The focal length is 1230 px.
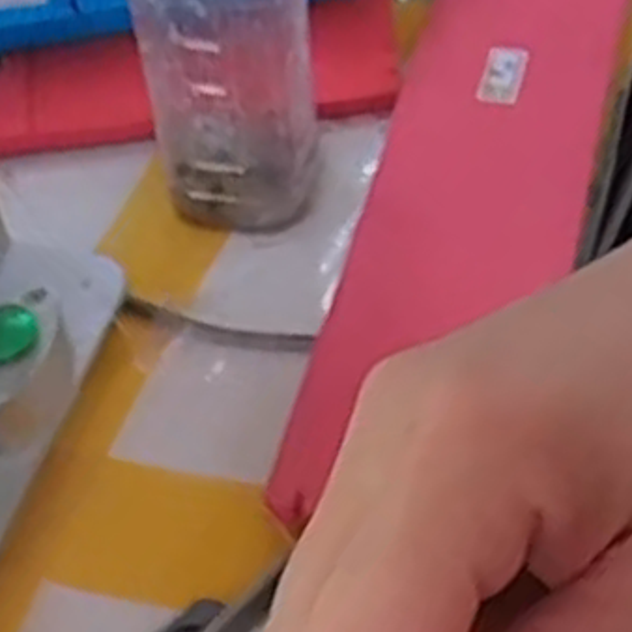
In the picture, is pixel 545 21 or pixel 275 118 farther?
pixel 545 21

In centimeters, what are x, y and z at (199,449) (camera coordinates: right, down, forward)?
(-4.0, 4.5, 41.7)

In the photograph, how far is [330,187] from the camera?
0.51m

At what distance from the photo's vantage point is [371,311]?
448mm

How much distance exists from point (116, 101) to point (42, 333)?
0.16 meters

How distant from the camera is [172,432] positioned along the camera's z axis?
0.42m

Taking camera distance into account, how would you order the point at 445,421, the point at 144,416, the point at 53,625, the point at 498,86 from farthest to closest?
1. the point at 498,86
2. the point at 144,416
3. the point at 53,625
4. the point at 445,421

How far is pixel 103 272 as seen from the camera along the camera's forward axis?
45.9 cm

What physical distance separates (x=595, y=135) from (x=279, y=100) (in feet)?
0.45

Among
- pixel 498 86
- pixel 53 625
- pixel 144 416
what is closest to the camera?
pixel 53 625

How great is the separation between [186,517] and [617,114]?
0.834 ft

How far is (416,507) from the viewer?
170 millimetres

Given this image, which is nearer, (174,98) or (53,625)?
(53,625)

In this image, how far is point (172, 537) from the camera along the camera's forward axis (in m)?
0.39

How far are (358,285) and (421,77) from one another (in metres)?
0.12

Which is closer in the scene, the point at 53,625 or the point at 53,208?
the point at 53,625

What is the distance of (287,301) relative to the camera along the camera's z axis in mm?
497

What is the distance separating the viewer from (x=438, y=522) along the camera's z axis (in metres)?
0.17

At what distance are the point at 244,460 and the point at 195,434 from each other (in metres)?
0.02

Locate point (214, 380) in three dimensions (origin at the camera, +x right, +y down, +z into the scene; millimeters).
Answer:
(-36, 23, 439)

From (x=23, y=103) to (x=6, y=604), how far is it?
0.24m

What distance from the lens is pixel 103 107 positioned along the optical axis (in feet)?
1.74

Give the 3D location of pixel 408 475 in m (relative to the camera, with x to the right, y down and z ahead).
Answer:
(0.013, 0.022, 0.173)
